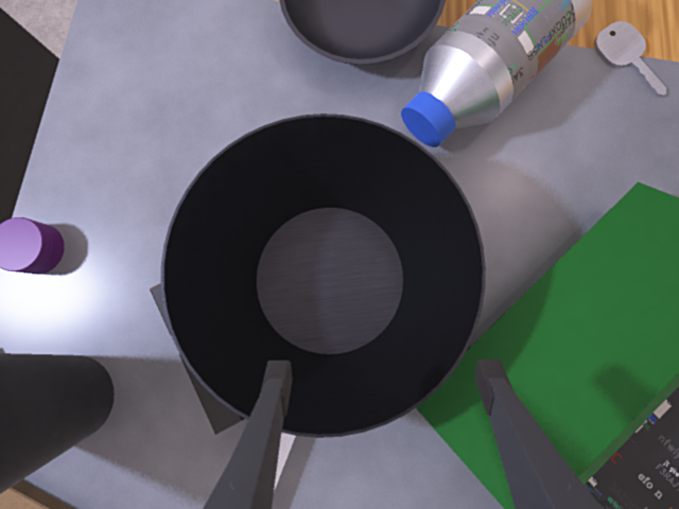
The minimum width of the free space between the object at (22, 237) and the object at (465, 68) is 22.6 centimetres.
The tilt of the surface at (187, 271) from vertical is 23°.
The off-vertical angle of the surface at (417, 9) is 52°.
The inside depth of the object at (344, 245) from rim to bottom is 6.6 centimetres.
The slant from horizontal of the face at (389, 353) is 65°.
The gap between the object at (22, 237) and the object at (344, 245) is 10.6 centimetres.
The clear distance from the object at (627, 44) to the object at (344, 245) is 16.5 centimetres.
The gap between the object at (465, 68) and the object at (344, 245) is 3.2 centimetres.
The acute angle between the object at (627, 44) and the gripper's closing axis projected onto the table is 56°.
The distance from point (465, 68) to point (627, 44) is 13.5 centimetres.
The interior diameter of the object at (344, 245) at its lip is 14.9 centimetres.
